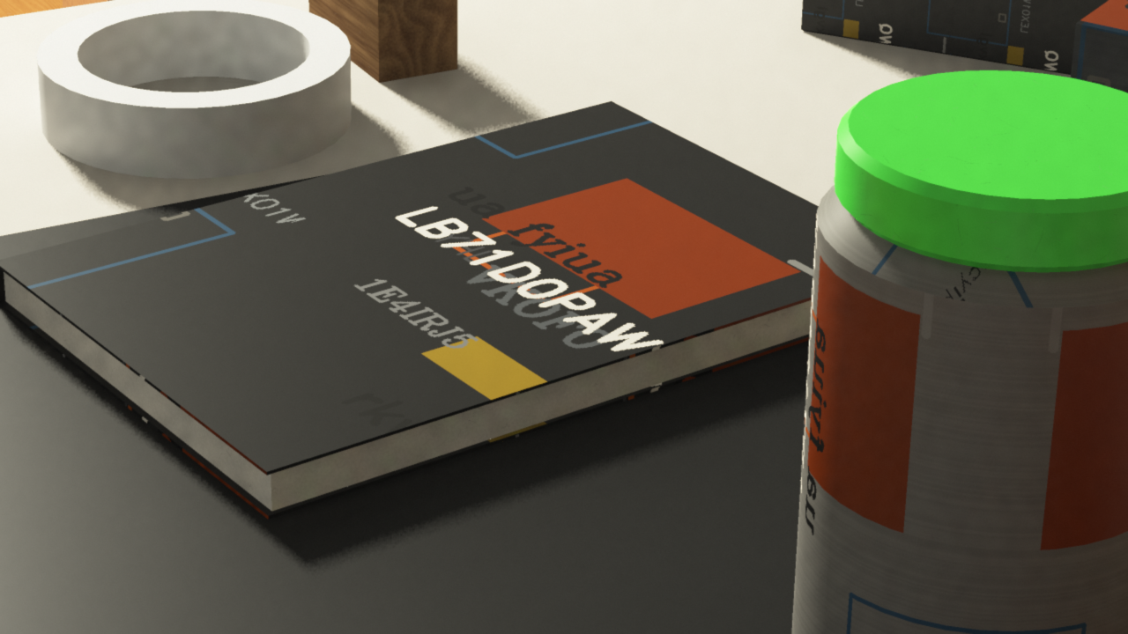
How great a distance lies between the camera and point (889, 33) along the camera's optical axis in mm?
1021

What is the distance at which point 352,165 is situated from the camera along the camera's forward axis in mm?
918

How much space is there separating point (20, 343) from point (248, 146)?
136 mm

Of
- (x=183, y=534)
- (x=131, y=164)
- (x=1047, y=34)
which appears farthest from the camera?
(x=1047, y=34)

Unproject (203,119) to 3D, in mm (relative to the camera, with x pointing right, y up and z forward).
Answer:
(-113, 62, 898)

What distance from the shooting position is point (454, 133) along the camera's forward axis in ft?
3.094

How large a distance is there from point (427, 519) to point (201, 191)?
22.0cm

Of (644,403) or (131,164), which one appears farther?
(131,164)

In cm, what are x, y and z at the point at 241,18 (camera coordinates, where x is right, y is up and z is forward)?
(-10.9, 10.1, 97.4)

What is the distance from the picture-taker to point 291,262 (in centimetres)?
81.4

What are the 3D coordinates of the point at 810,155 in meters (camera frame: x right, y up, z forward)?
(0.080, 0.052, 0.931)

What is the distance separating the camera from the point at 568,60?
100.5 cm

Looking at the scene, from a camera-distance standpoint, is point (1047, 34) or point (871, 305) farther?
point (1047, 34)

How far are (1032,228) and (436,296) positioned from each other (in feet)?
0.952

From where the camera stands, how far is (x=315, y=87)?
3.003ft

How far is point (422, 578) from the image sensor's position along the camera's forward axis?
2.252ft

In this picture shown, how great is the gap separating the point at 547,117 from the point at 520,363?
174 mm

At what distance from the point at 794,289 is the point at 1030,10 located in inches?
9.32

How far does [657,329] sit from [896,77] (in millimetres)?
249

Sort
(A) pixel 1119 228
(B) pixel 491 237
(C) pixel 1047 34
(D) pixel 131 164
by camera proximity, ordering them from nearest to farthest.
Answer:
1. (A) pixel 1119 228
2. (B) pixel 491 237
3. (D) pixel 131 164
4. (C) pixel 1047 34

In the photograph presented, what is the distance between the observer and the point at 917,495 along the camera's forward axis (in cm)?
56.0

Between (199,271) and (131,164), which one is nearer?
(199,271)

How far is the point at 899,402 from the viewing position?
0.555 meters
